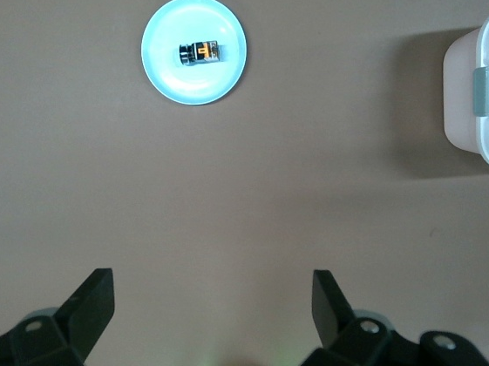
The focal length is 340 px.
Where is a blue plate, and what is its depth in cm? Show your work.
Position in the image: (190, 19)
Edge pixels: (156, 12), (231, 87)
Span in the image = sqrt((231 - 156)**2 + (87 - 12)**2) = 106 px
Actual span ~ 18.4 cm
Depth = focal length * actual span / span in the image = 340 * 18.4 / 106 = 59.0 cm
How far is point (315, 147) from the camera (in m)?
0.62
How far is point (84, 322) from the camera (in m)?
0.12
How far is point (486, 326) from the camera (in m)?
0.65
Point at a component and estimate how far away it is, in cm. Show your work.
Position in the image: (195, 52)
Edge pixels: (179, 55), (219, 50)
Span in the image = sqrt((219 - 179)**2 + (55 - 50)**2) = 40 px
Actual span ~ 6.8 cm
Depth = focal length * actual span / span in the image = 340 * 6.8 / 40 = 57.8 cm
